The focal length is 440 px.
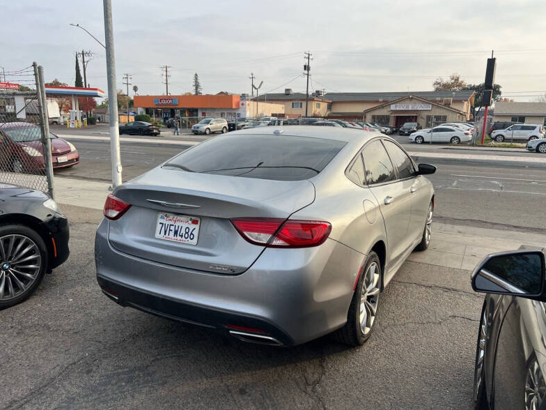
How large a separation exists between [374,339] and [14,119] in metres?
6.36

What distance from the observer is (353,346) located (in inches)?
128

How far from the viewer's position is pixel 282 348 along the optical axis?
10.8 ft

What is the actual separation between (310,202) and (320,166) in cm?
60

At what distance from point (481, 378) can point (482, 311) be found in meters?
0.54

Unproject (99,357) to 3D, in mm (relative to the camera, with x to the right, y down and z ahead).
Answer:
(-1239, 1089, 3117)

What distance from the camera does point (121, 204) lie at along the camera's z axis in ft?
9.89

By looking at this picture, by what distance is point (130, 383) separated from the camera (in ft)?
9.25

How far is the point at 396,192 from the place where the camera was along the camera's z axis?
3.91 m

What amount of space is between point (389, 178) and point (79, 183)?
937 cm

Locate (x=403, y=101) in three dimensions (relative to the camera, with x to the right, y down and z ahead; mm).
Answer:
(18488, -14644, 61717)

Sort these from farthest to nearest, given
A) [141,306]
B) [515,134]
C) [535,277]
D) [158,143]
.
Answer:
[515,134] > [158,143] > [141,306] > [535,277]

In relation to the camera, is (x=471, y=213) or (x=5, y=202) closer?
(x=5, y=202)

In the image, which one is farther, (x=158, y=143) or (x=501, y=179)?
(x=158, y=143)

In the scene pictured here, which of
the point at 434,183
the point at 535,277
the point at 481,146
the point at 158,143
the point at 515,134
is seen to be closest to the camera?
the point at 535,277

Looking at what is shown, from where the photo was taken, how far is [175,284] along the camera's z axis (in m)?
2.72

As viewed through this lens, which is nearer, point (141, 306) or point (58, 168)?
point (141, 306)

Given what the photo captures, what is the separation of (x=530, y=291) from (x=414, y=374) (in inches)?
66.2

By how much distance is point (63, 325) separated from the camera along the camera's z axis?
3.56m

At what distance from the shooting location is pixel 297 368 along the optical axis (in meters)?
3.04

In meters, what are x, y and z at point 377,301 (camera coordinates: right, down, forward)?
(0.84, 0.78, 3.50)

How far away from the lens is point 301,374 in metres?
2.96

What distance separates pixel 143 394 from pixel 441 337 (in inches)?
89.5
